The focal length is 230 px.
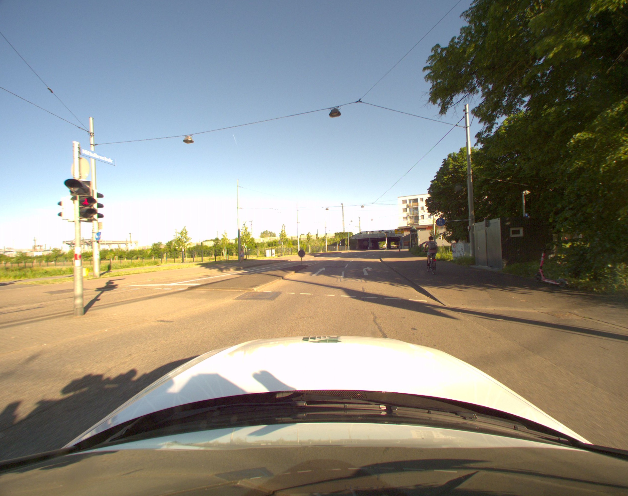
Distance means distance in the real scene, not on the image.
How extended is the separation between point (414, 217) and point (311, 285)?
7605 centimetres

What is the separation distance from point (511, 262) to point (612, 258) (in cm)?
539

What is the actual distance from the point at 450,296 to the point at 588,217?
16.4 feet

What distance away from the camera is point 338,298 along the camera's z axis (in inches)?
277

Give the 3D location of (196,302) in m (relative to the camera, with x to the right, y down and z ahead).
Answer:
(-3.51, 1.59, 6.76)

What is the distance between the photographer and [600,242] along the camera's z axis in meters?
6.67

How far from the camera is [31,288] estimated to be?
1254 centimetres

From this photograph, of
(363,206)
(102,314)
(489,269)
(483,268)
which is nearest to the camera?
(102,314)

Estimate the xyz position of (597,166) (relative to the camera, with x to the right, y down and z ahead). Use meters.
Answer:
(6.79, -1.93, 5.71)

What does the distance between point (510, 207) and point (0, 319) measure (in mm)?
31694

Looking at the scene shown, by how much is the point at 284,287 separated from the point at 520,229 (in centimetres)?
1180

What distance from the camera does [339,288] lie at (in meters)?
8.73

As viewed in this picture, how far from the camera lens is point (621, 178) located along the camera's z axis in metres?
6.36

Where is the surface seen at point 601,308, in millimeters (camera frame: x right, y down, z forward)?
(6313, 1367, 5241)

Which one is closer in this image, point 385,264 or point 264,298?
point 264,298

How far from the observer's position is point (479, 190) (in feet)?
82.5

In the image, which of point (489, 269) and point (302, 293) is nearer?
point (302, 293)

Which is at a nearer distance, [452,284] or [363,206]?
[452,284]

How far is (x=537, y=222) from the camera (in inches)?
451

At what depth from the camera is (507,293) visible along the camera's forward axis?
6973 mm

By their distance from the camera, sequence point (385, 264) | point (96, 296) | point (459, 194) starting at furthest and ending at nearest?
point (459, 194) → point (385, 264) → point (96, 296)

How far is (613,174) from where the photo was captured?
22.4 ft

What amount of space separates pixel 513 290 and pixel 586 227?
381 centimetres
